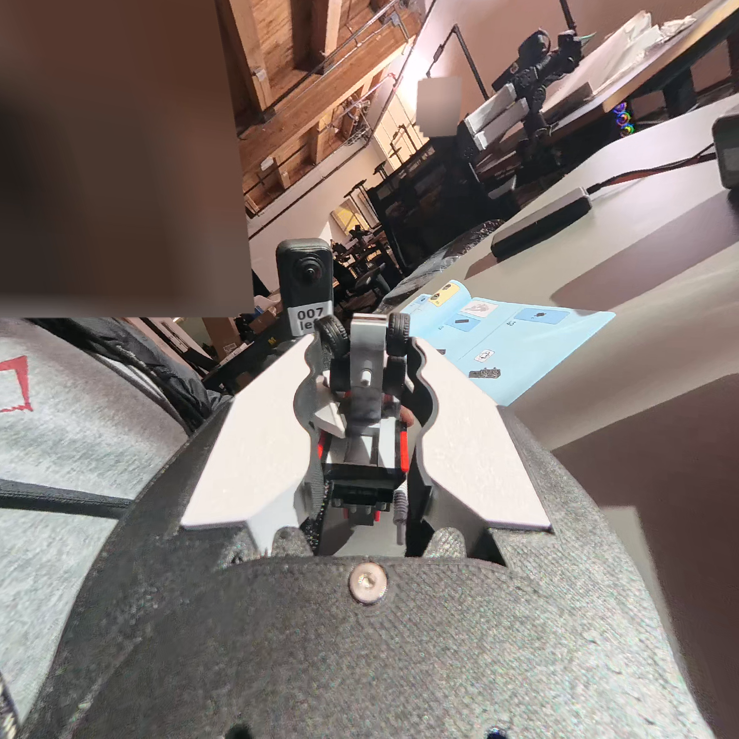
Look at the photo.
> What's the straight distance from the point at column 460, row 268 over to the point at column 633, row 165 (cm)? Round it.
26 cm
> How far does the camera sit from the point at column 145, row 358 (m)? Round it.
Close to 0.26 m.
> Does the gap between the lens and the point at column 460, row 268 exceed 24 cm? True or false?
true
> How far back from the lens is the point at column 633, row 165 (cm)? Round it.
About 43 cm.
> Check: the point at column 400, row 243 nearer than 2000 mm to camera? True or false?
true
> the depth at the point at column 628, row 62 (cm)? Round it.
Estimated at 110 cm.
